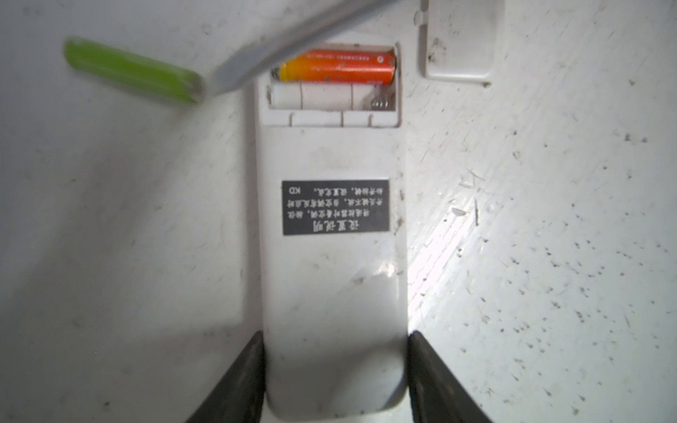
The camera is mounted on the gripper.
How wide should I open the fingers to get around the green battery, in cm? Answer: It measures about 1.1 cm.
